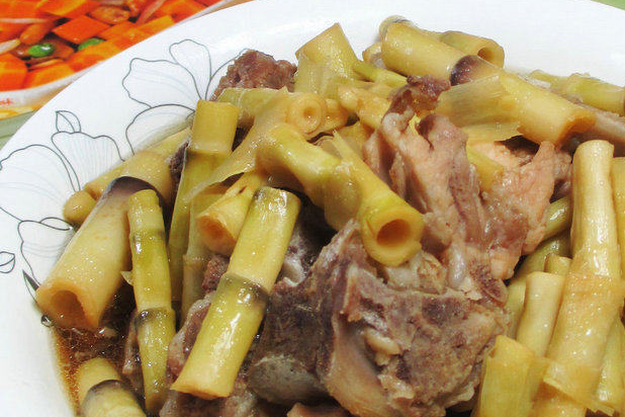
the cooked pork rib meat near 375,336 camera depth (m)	0.318
